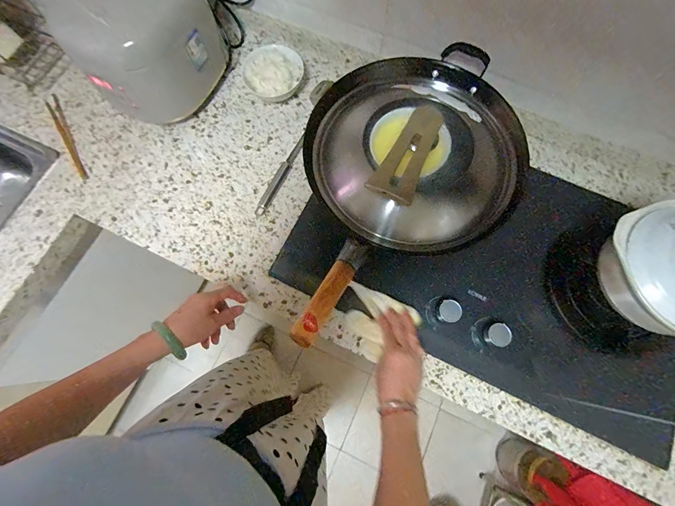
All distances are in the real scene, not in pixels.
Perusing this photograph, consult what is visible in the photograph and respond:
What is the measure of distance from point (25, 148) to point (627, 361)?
1.24 metres

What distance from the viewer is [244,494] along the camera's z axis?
30.2 cm

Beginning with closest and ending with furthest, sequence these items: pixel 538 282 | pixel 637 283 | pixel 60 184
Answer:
pixel 637 283, pixel 538 282, pixel 60 184

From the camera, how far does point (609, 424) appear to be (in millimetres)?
538

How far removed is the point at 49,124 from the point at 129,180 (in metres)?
0.24

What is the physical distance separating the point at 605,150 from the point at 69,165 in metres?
1.13

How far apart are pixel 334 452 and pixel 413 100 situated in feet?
4.08

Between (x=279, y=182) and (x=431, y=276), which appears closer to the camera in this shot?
(x=431, y=276)

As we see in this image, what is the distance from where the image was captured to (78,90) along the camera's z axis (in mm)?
732

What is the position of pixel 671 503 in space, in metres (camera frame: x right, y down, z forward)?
(0.535, 0.402, 0.513)

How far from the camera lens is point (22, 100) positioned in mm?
722

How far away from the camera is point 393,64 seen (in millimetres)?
553

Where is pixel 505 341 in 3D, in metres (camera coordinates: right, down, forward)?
(0.284, 0.149, 0.541)

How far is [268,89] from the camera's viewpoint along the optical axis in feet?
2.28

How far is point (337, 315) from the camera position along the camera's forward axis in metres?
0.59

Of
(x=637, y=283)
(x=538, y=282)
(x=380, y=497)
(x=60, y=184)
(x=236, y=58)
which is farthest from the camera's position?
(x=236, y=58)

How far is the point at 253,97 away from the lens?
738mm

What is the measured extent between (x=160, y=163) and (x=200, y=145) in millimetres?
92

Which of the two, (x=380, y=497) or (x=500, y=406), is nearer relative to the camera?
(x=380, y=497)

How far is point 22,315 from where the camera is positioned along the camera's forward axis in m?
0.66

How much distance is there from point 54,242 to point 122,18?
1.518ft

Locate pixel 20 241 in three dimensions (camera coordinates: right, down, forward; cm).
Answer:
(-61.6, -2.2, 62.3)

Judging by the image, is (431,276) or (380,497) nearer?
(380,497)
